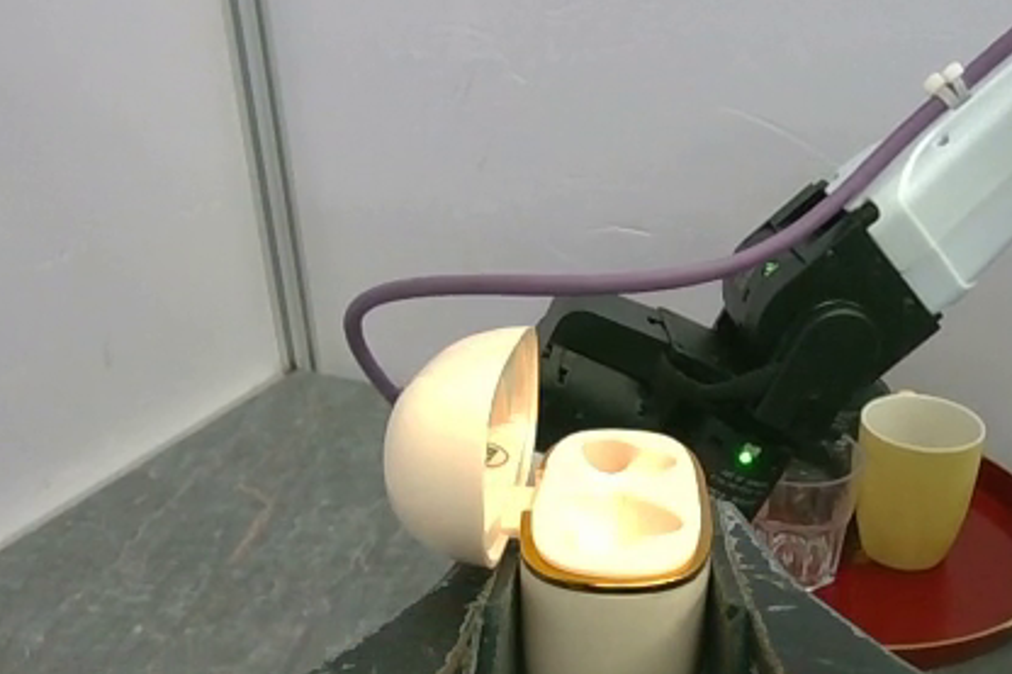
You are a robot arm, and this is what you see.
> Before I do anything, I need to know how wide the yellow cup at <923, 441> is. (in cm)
approx. 7cm
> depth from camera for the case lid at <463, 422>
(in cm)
approx. 11cm
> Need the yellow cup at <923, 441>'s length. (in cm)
approx. 12cm
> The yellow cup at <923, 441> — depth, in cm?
approx. 65cm
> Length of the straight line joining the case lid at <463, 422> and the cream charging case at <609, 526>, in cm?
approx. 2cm
